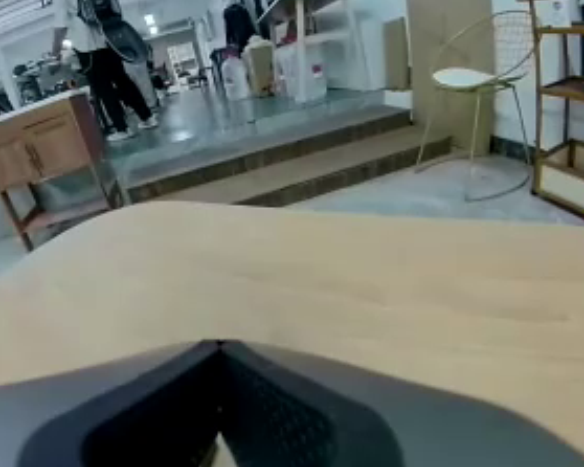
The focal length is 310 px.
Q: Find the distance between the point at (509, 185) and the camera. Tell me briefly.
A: Depth: 4.5ft.
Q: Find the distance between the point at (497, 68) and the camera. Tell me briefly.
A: Depth: 4.6ft.
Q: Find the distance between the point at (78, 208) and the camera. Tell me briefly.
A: Depth: 5.2ft.
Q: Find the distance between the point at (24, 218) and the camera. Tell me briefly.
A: Depth: 4.8ft.
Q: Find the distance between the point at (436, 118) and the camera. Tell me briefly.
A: Depth: 6.0ft.
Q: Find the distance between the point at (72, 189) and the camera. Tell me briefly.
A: Depth: 5.4ft.
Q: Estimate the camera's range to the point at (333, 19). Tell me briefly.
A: 7.9ft.
